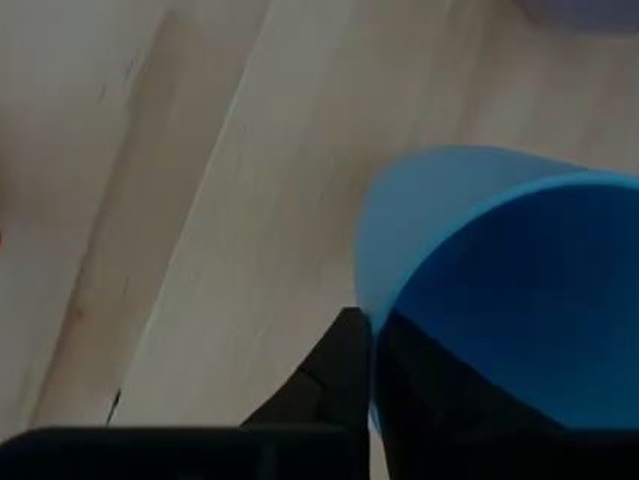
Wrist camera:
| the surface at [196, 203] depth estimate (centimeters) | 19.7 |
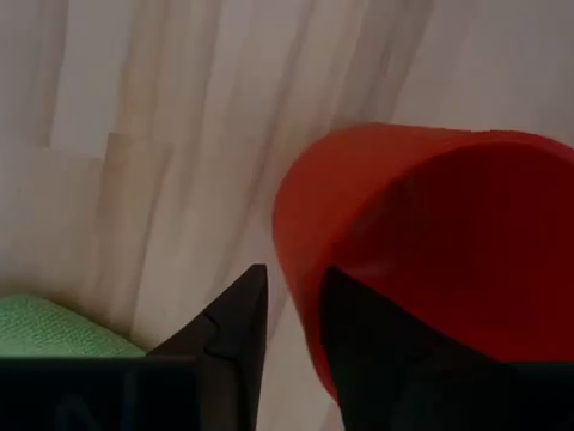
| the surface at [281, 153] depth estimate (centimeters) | 16.9 |
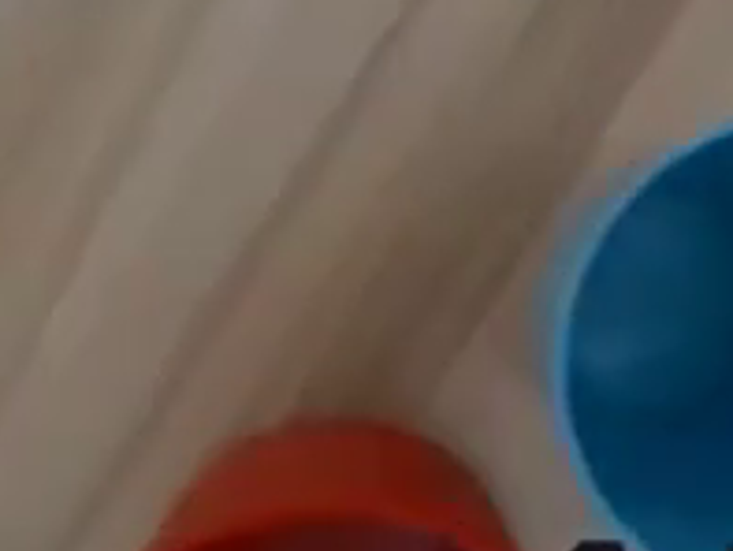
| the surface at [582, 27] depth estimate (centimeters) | 27.7 |
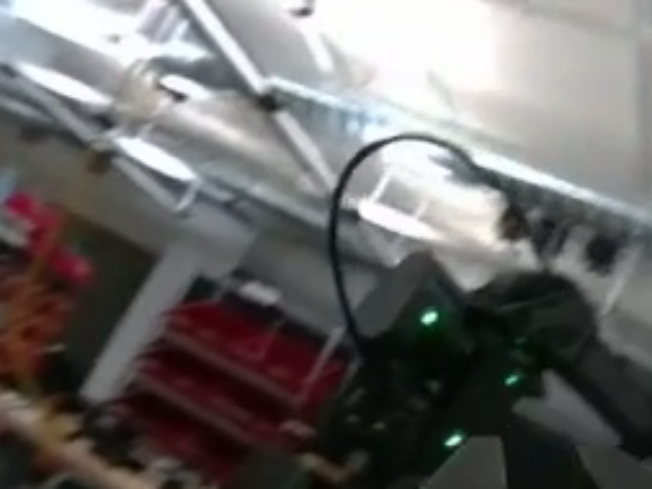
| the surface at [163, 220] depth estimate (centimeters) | 545.9 |
